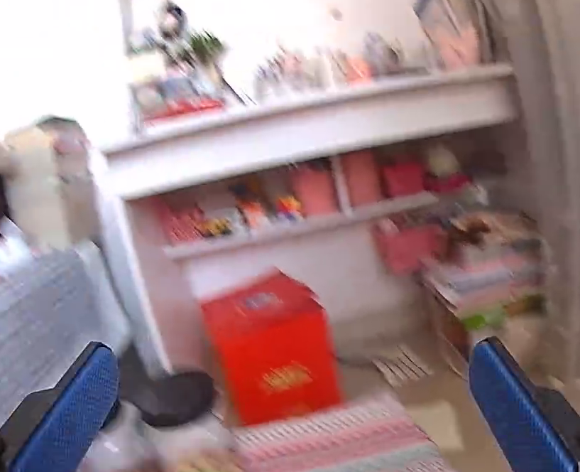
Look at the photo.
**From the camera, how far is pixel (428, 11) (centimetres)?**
About 110.2 centimetres from the camera.

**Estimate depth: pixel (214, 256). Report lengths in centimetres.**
It's about 131.2 centimetres away.

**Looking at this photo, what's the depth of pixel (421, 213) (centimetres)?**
The depth is 127.9 centimetres.

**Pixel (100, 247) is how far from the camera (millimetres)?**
Roughly 1108 millimetres.

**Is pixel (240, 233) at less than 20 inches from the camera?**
No

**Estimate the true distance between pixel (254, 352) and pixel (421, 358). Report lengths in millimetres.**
Straight line: 507 millimetres.

